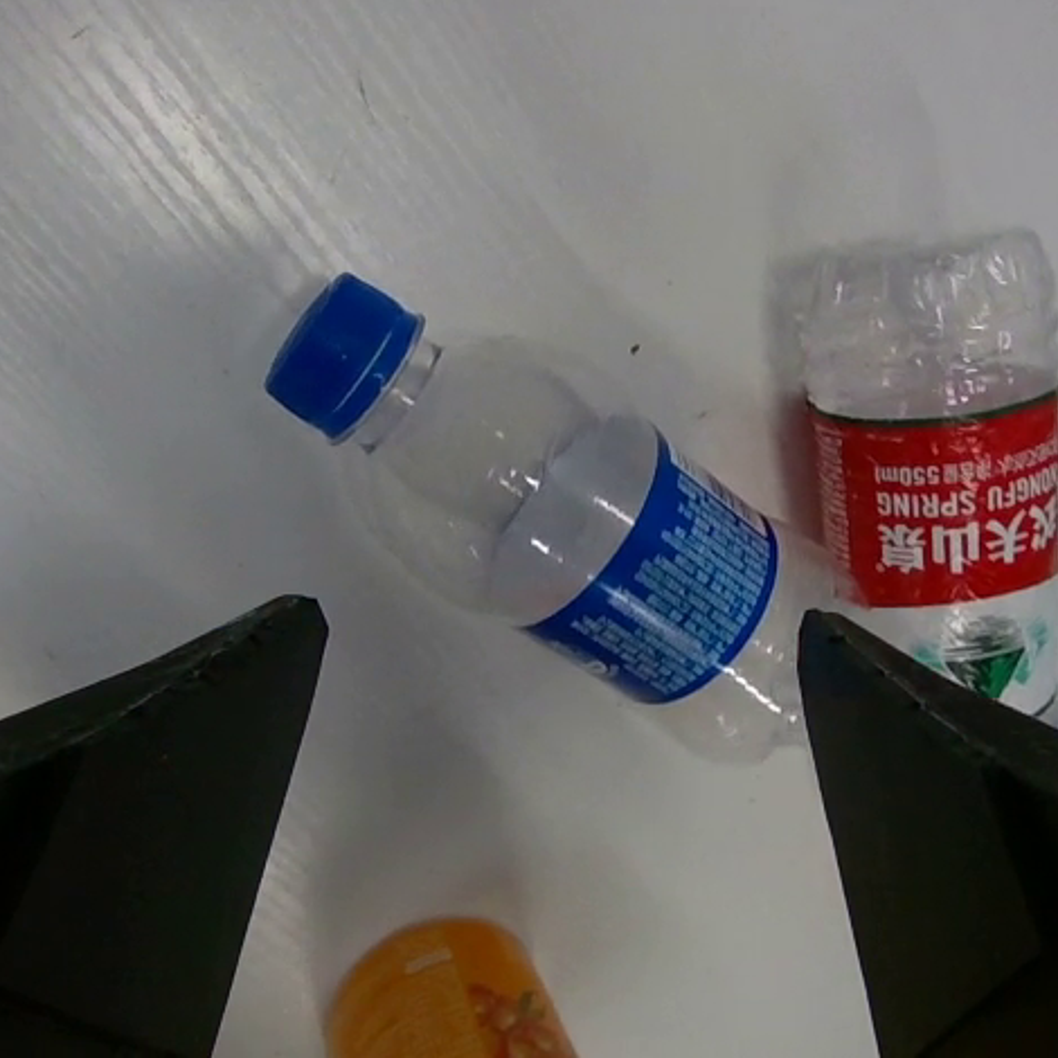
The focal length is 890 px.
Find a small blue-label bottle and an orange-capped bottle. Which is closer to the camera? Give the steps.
Small blue-label bottle: pixel (568, 541), depth ≈ 18.1 cm
Orange-capped bottle: pixel (455, 1002), depth ≈ 22.2 cm
Depths: 18.1 < 22.2
Closer: small blue-label bottle
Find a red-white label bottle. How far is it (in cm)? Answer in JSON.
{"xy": [939, 485], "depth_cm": 21.2}
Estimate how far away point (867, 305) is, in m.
0.209
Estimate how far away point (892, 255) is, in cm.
20.8
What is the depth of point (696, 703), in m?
0.205
